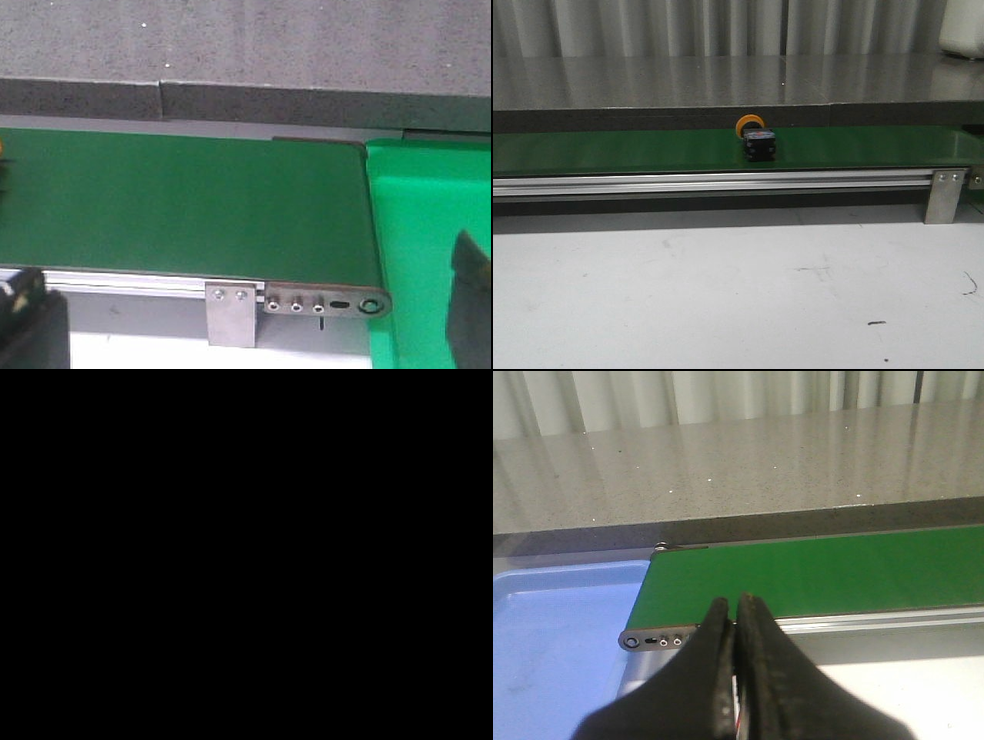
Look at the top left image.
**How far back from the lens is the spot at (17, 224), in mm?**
About 428 mm from the camera.

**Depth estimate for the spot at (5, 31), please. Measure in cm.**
Maybe 59 cm.

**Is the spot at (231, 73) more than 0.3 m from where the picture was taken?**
Yes

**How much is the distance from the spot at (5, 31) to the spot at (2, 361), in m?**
It's about 0.57 m.

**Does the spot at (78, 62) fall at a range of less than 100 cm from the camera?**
Yes

